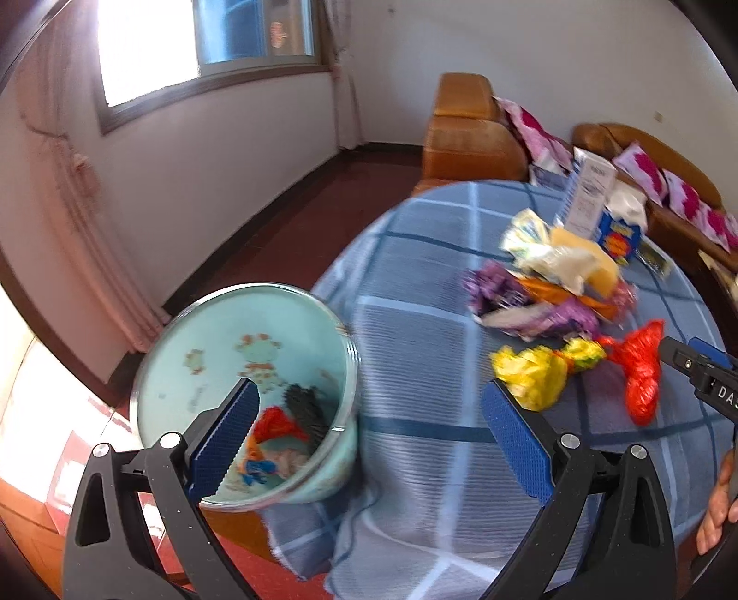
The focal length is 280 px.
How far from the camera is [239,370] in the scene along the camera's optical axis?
1.117 feet

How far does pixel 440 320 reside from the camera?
0.23 metres

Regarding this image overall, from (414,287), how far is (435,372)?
0.09 m

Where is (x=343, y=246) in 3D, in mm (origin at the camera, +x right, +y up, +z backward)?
(-133, 292, -1428)

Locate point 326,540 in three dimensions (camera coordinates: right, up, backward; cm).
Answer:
(-5.8, -32.0, -28.3)

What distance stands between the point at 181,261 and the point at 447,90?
1489mm

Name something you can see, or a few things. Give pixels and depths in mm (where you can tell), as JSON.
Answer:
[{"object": "blue checked cloth", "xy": [416, 351], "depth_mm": 211}, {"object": "pale green bin", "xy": [197, 351], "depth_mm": 284}, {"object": "yellow wrapper", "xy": [530, 374], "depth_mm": 160}, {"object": "red bag", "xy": [640, 368]}]

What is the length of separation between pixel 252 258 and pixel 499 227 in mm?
1307

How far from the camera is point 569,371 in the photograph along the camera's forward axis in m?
0.18

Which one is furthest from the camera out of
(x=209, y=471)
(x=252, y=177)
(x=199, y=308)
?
(x=252, y=177)

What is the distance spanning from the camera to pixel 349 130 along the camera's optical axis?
2095 millimetres

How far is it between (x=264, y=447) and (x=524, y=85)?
2.74m

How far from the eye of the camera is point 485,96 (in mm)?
996

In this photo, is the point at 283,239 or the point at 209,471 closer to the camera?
the point at 209,471

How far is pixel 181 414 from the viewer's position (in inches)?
9.89

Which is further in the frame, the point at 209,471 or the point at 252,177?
the point at 252,177

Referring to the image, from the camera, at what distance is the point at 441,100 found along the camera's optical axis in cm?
106.4

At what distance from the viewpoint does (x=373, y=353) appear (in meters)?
0.21
